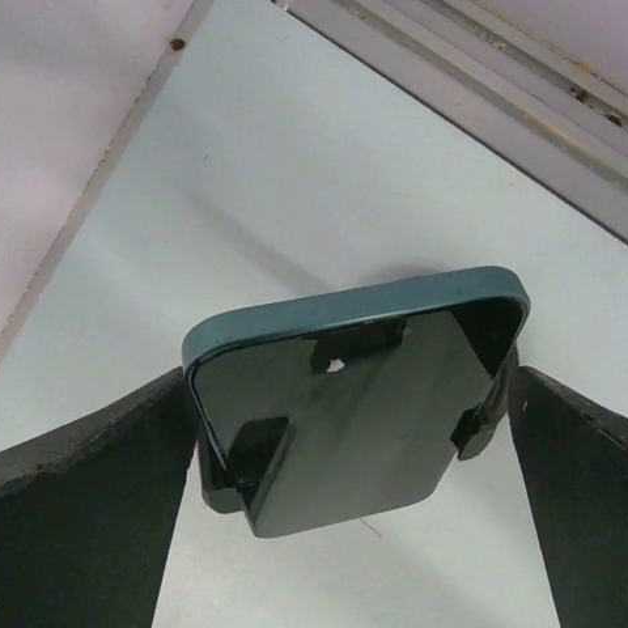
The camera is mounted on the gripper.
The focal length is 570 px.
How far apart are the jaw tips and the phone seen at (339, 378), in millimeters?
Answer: The gap is 23 millimeters.
